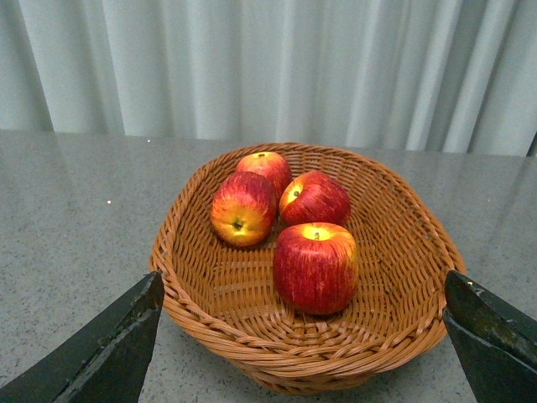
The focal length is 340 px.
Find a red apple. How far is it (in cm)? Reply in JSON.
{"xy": [314, 197], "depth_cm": 31.5}
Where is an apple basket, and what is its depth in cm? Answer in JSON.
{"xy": [221, 297], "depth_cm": 27.7}
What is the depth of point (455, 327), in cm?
9.1
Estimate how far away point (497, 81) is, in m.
0.612
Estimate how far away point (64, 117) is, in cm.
67.6
